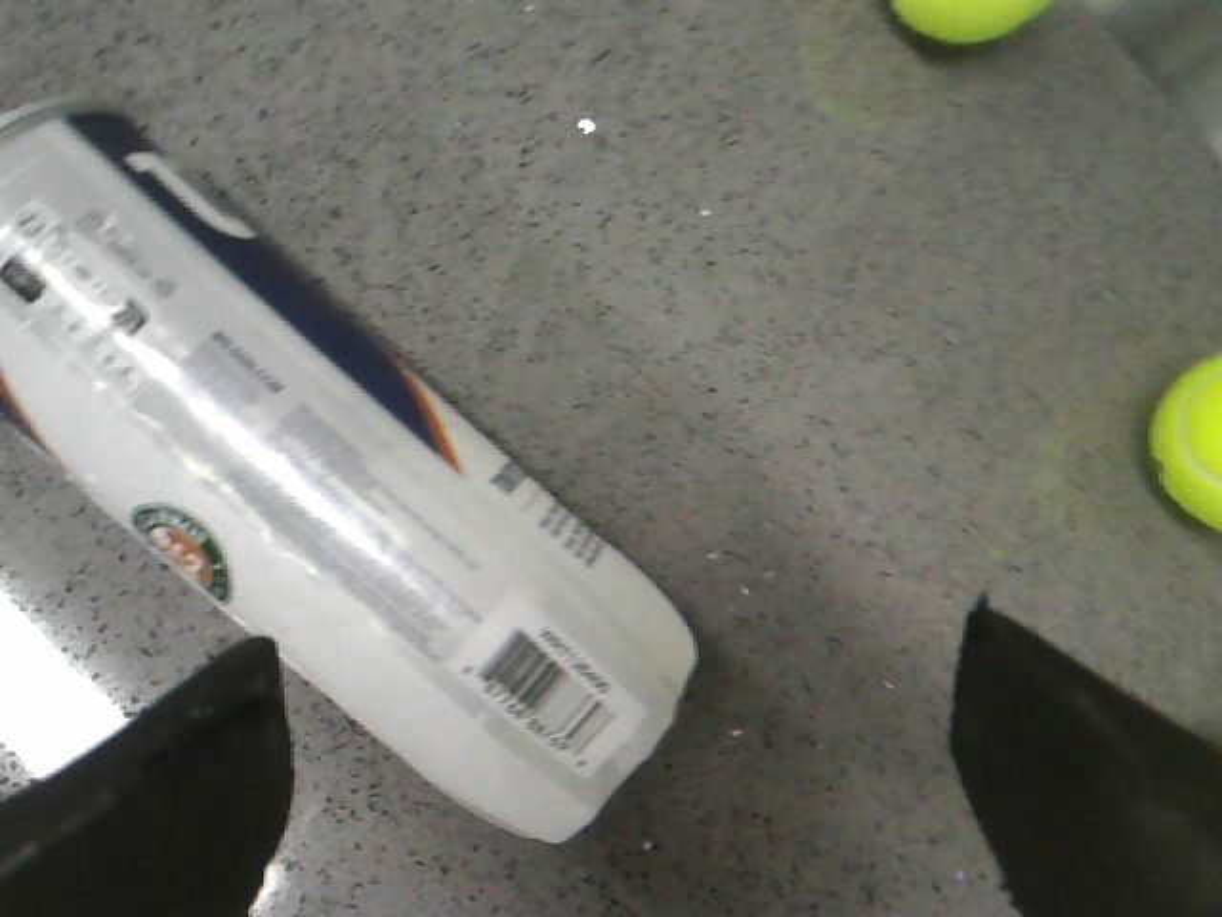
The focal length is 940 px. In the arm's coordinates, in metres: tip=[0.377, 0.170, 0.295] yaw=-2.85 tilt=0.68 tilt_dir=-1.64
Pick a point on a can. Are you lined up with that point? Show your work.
Can: at (264, 444)
Where the gripper would land, going straight down: (506, 700)
Gap right in the image ≈ -0.055 m
Gap up in the image ≈ 0.056 m
Image right, in the arm's axes = (cos(yaw), sin(yaw)) = (cos(-2.85), sin(-2.85)) = (-0.958, -0.287)
Image up, in the arm's axes = (-sin(yaw), cos(yaw)) = (0.287, -0.958)
Move = gap right × image right + gap up × image up = -0.055 × (-0.958, -0.287) + 0.056 × (0.287, -0.958) = (0.069, -0.038) m
Goal = tip + move = (0.377, 0.170) + (0.069, -0.038) = (0.446, 0.132) m
Length of the move = √(0.069² + (-0.038)²) = 0.079 m
Lined up (within 0.02 m)? 0.079 ≥ 0.02, so no
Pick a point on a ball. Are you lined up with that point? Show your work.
Ball: at (1186, 430)
Where the gripper would land, going straight down: (506, 700)
Gap right in the image ≈ 0.241 m
Gap up in the image ≈ 0.085 m
Image right, in the arm's axes = (cos(yaw), sin(yaw)) = (cos(-2.85), sin(-2.85)) = (-0.958, -0.287)
Image up, in the arm's axes = (-sin(yaw), cos(yaw)) = (0.287, -0.958)
Move = gap right × image right + gap up × image up = 0.241 × (-0.958, -0.287) + 0.085 × (0.287, -0.958) = (-0.206, -0.151) m
Goal = tip + move = (0.377, 0.170) + (-0.206, -0.151) = (0.171, 0.019) m
Length of the move = √((-0.206)² + (-0.151)²) = 0.255 m
Lined up (within 0.02 m)? 0.255 ≥ 0.02, so no
